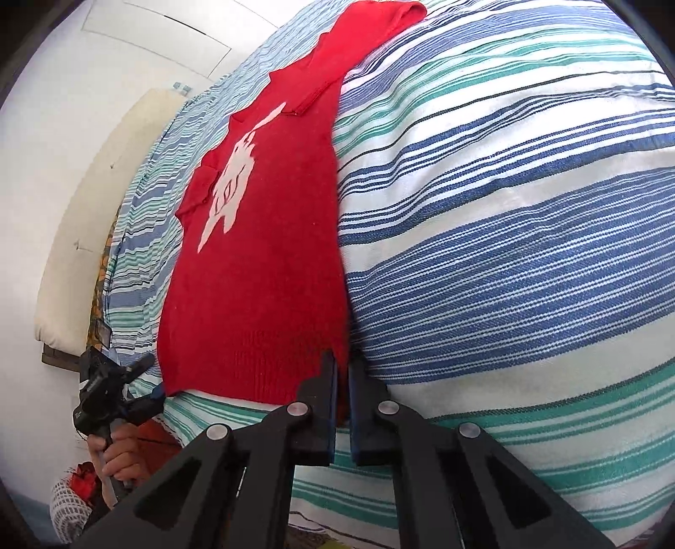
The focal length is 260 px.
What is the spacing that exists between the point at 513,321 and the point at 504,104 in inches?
4.45

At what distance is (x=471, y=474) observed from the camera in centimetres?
5.1

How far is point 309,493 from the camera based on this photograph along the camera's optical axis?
0.348ft

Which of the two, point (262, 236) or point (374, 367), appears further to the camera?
point (262, 236)

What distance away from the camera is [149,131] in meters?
0.975

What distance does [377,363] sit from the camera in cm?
11.1

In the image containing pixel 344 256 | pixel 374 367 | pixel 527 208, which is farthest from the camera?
pixel 344 256

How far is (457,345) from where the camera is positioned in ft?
0.289

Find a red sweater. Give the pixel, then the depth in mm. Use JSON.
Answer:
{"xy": [257, 270], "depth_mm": 181}

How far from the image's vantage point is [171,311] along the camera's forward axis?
0.980 feet

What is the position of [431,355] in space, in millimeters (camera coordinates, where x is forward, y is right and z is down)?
(94, 35, 24)

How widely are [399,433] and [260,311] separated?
12.9cm

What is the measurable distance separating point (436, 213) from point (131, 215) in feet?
3.605

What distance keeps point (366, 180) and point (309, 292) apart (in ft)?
0.241

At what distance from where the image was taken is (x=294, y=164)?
191 millimetres

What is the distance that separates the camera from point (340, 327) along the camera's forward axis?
13.0 cm

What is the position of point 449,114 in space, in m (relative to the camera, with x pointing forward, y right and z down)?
(0.112, 0.061, -0.101)

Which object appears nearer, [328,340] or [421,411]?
[421,411]

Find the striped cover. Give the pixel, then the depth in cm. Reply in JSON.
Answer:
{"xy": [527, 237], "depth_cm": 7.8}

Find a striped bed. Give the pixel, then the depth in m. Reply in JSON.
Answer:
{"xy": [506, 237], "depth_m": 0.083}
